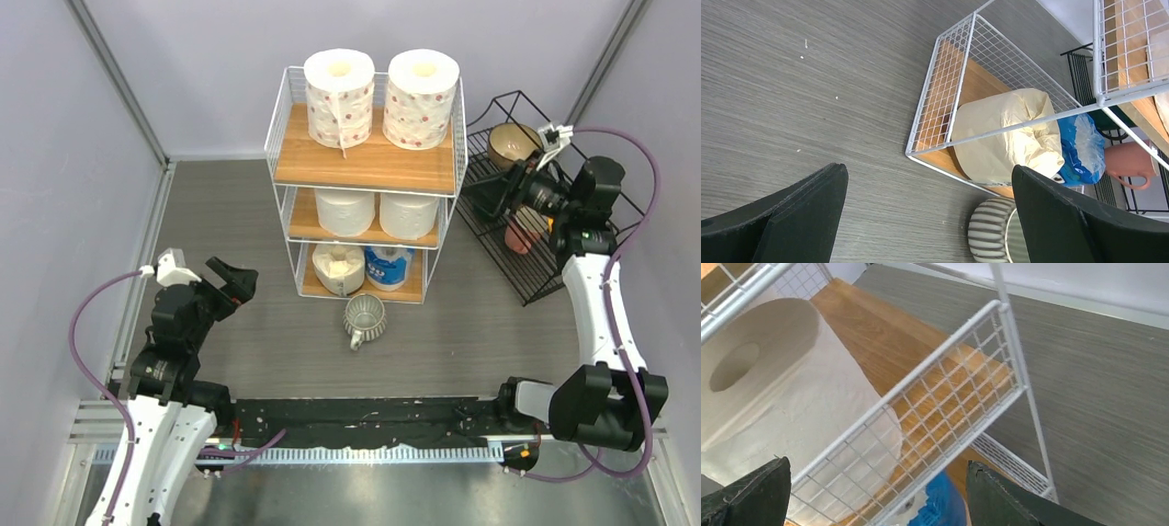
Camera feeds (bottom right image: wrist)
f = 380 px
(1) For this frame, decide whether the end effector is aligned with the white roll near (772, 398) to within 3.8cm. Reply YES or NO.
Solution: NO
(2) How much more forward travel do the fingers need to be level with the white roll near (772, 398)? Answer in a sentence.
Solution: For the fingertips to be even with the white roll near (772, 398), the arm must advance 4cm.
